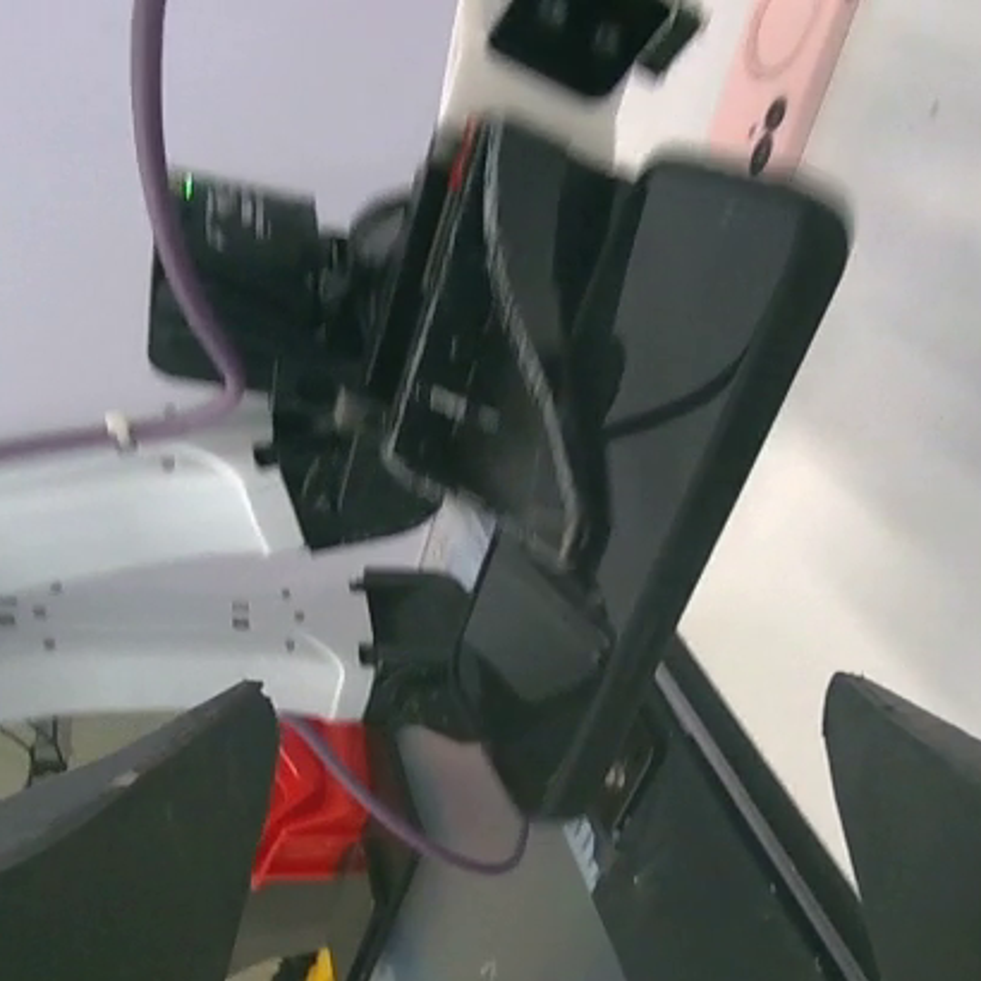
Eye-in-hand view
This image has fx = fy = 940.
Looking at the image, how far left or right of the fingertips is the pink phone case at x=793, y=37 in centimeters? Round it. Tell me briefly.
Around 11 cm right.

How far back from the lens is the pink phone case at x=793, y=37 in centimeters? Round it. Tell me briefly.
Maybe 45 cm.

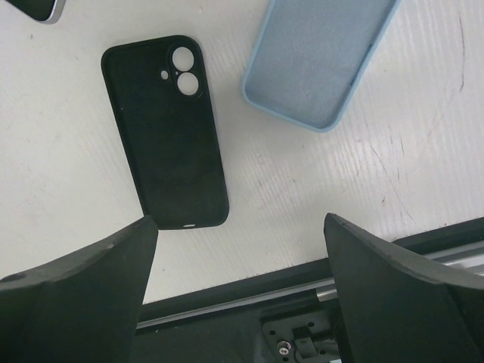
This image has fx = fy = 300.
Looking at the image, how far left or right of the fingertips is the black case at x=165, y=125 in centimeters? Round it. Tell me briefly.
Around 6 cm left.

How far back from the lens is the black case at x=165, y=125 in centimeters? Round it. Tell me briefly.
Maybe 23 cm.

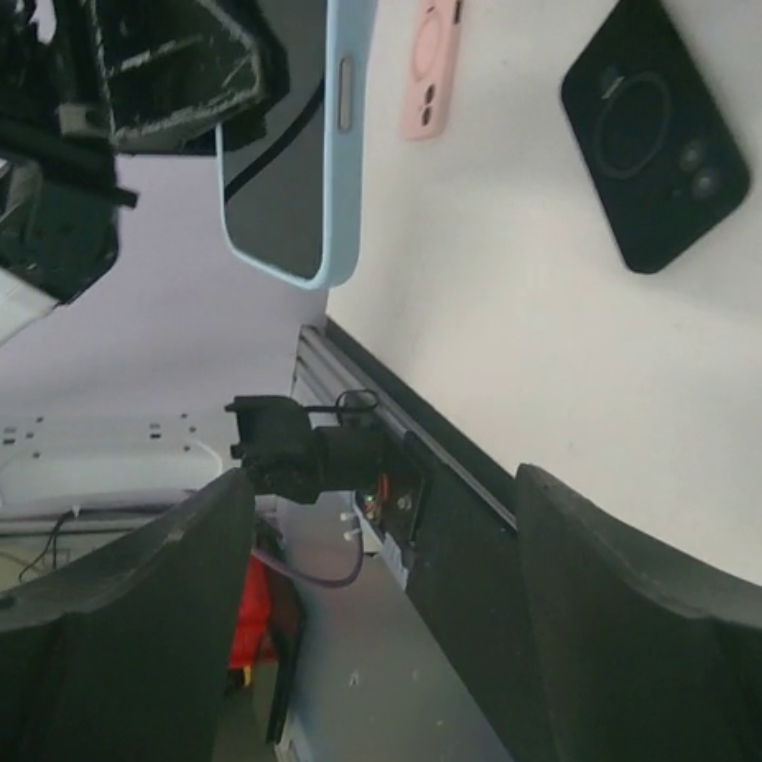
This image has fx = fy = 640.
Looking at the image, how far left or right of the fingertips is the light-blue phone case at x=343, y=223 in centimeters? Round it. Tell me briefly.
Around 1 cm left.

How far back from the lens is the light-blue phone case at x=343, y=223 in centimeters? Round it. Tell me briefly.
Maybe 17 cm.

